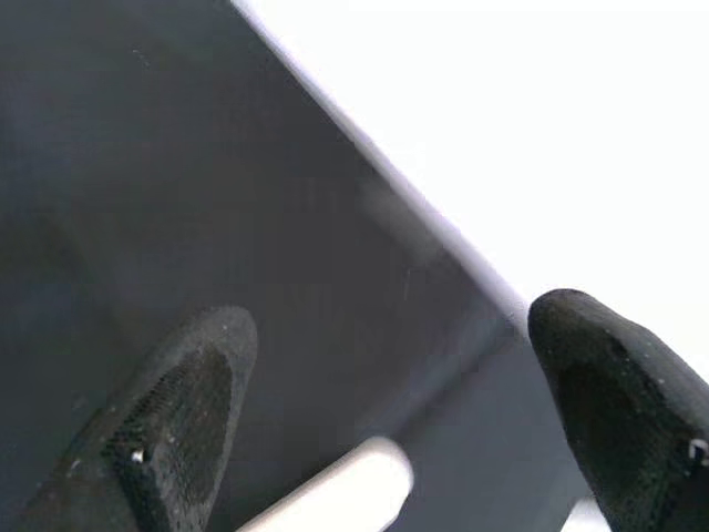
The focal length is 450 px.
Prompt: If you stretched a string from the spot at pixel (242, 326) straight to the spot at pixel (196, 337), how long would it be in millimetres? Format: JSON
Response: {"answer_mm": 14}

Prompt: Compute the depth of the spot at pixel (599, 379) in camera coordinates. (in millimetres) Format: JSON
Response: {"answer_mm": 73}

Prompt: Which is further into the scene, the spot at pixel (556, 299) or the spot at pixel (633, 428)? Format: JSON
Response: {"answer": "spot at pixel (556, 299)"}

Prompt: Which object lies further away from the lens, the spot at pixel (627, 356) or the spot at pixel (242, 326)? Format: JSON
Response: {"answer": "spot at pixel (242, 326)"}

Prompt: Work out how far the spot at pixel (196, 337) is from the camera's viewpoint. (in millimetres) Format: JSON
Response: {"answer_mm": 79}

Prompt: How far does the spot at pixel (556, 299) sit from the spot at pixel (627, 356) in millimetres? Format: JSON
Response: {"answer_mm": 25}

